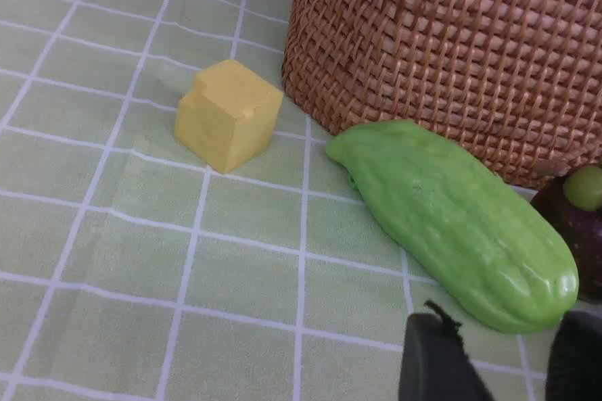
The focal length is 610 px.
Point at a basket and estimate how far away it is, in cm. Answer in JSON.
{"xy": [521, 48], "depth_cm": 27.9}
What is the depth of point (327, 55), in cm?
31.9
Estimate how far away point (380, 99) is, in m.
0.307
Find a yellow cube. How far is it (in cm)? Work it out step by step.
Pixel: (229, 105)
Opposite edges: (199, 156), (256, 74)
Size in the image = √((256 − 199)² + (156 − 74)²) = 100 px
Actual size ≈ 4.8 cm
Depth = focal length × actual size / size in the image = 610 × 4.8 / 100 = 29.3 cm
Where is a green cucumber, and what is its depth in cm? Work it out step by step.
Pixel: (446, 207)
Opposite edges: (416, 258), (497, 175)
Size in the image = √((497 − 416)² + (258 − 175)²) = 116 px
Actual size ≈ 5.1 cm
Depth = focal length × actual size / size in the image = 610 × 5.1 / 116 = 26.8 cm
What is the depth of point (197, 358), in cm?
22.6
